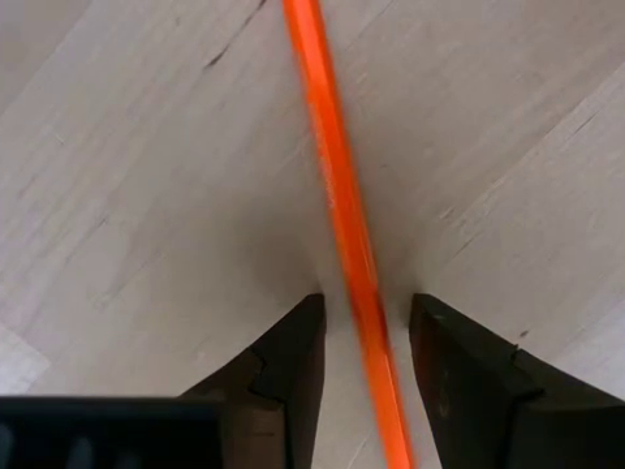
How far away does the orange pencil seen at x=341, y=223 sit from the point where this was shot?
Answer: It's 8.7 cm away.
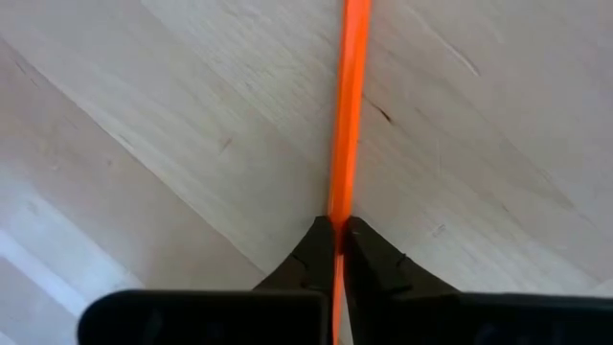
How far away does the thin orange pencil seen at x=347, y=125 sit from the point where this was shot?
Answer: It's 8.3 cm away.
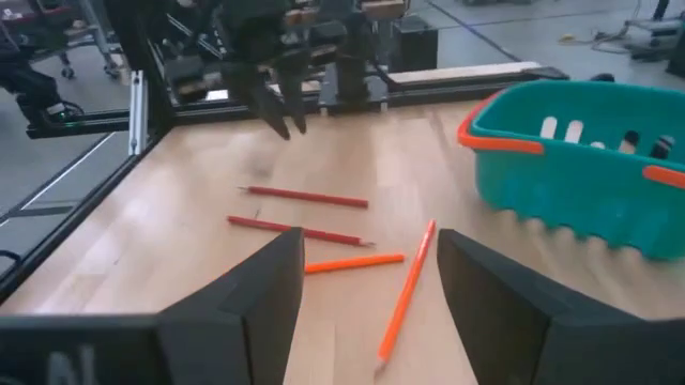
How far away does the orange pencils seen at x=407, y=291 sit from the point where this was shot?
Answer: It's 29.7 cm away.
